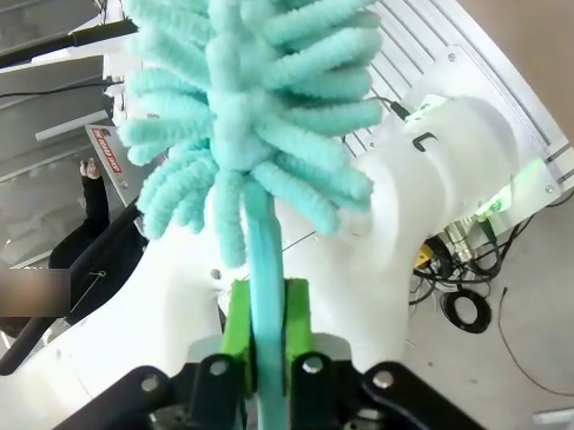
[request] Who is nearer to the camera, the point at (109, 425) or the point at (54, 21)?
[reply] point at (109, 425)
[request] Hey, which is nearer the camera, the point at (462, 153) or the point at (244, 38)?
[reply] point at (244, 38)
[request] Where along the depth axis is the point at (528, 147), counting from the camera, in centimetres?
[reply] 46.8
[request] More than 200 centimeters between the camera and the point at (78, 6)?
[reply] yes
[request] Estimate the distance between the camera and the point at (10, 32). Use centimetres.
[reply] 289.9
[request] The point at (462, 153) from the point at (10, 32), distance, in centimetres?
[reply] 389.7
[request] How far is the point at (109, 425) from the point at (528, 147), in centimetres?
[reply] 53.2
